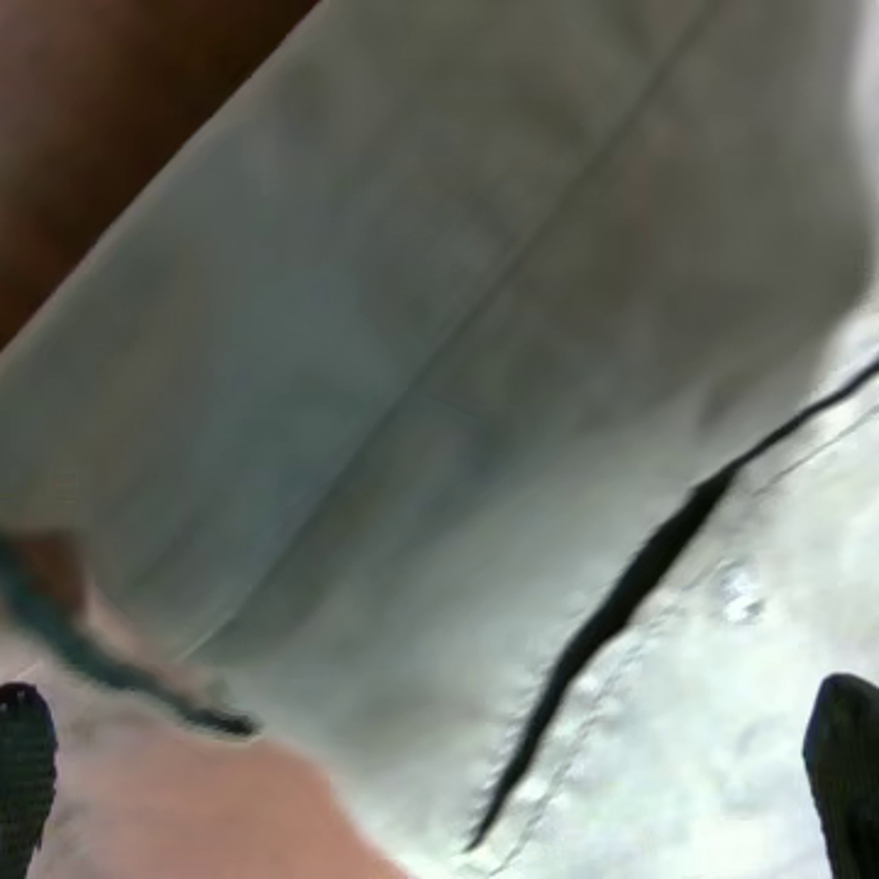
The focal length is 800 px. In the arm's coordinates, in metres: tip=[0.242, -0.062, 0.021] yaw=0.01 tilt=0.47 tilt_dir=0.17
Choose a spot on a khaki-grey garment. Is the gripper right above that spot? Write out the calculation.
Khaki-grey garment: pixel (545, 230)
Where the gripper would land: (313, 588)
Gap right in the picture ≈ 0.041 m
Gap up in the picture ≈ 0.051 m
Picture right, in the arm's axes = (cos(yaw), sin(yaw)) = (cos(0.01), sin(0.01)) = (1.000, 0.010)
Picture up, in the arm's axes = (-sin(yaw), cos(yaw)) = (-0.010, 1.000)
Move = gap right × picture right + gap up × picture up = 0.041 × (1.000, 0.010) + 0.051 × (-0.010, 1.000) = (0.040, 0.051) m
Goal = tip + move = (0.242, -0.062) + (0.040, 0.051) = (0.282, -0.011) m
Length of the move = √(0.040² + 0.051²) = 0.065 m
Lined up (within 0.02 m)? 0.065 ≥ 0.02, so no
